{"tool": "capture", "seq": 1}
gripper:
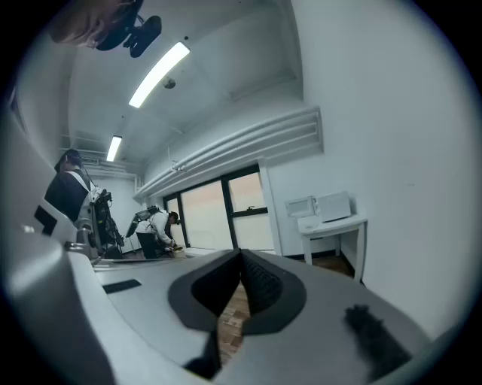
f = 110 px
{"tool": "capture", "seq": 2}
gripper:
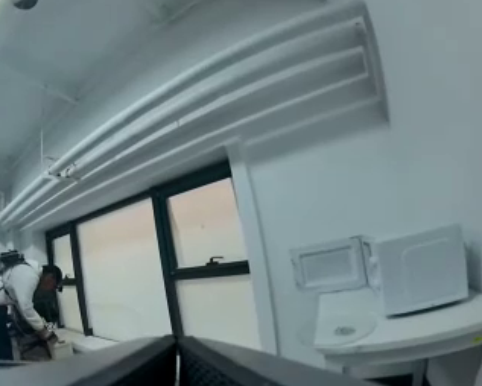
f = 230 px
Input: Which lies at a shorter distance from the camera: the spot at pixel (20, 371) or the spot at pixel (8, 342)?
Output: The spot at pixel (20, 371).
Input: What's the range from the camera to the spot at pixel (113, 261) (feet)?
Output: Approximately 7.5 ft.
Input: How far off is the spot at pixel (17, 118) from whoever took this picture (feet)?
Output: Approximately 7.2 ft.
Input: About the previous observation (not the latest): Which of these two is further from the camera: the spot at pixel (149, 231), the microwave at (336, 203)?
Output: The spot at pixel (149, 231).
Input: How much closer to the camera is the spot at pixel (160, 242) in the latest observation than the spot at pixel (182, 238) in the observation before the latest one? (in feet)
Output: 3.3 ft.
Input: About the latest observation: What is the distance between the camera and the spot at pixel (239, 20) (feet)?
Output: Approximately 5.3 ft.
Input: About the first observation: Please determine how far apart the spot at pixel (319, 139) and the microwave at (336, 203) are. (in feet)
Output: Approximately 3.6 ft.
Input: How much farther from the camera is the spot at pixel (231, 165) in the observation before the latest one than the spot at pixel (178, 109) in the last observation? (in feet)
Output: 2.0 ft.
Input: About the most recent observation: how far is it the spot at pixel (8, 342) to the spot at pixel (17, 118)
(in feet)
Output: Approximately 9.6 ft.
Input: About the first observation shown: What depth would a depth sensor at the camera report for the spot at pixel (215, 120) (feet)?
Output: Approximately 6.9 ft.
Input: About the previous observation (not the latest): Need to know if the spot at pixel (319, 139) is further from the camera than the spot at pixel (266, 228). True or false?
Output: False.
